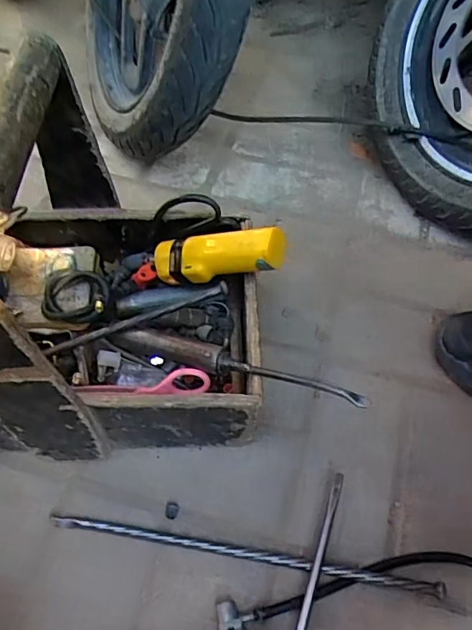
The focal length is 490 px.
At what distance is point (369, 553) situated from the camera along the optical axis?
0.436m

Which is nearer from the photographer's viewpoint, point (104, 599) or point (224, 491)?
point (104, 599)

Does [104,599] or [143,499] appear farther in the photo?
[143,499]

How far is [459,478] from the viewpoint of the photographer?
47.3cm

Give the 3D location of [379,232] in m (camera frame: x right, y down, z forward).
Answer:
(0.186, -0.107, 0.639)

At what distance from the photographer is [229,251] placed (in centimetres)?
45.8

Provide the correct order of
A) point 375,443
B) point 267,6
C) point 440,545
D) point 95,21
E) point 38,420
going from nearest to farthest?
point 38,420, point 440,545, point 375,443, point 95,21, point 267,6

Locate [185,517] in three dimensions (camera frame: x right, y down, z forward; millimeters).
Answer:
(-46, 184, 449)

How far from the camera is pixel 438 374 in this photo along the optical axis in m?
0.537

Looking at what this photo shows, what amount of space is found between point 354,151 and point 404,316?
11.19 inches

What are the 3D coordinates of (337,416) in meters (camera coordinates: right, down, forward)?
(0.103, 0.103, 0.500)

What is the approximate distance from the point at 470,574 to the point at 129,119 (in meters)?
0.594

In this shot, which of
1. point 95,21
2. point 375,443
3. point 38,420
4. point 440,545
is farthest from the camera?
point 95,21

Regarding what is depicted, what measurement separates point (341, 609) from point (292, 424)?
0.537 feet

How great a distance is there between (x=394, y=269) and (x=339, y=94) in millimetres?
350

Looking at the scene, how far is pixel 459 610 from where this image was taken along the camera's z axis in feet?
1.358

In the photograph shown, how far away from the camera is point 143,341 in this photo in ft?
1.537

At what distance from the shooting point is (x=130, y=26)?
64.5cm

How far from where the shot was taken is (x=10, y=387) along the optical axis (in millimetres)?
347

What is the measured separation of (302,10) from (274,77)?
0.646ft

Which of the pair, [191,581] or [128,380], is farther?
[128,380]

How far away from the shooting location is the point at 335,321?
0.575 m

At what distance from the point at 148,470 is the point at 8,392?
17.2cm
